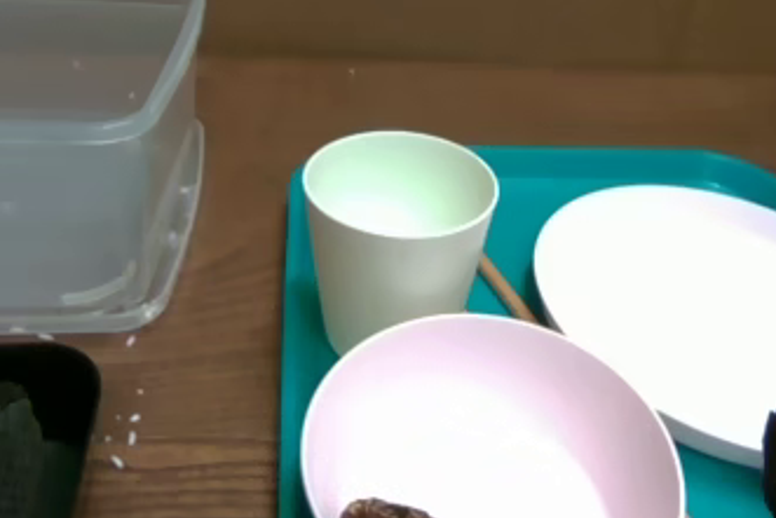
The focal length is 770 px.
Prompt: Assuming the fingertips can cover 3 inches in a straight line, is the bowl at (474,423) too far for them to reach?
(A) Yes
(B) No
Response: A

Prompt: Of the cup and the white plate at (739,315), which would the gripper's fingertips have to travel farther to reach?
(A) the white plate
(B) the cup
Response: A

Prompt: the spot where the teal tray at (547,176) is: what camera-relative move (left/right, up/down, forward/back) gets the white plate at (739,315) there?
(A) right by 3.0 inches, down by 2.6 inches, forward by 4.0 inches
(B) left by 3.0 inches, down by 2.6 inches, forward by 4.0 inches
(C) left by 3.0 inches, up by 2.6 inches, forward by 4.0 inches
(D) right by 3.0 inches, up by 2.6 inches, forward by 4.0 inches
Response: C

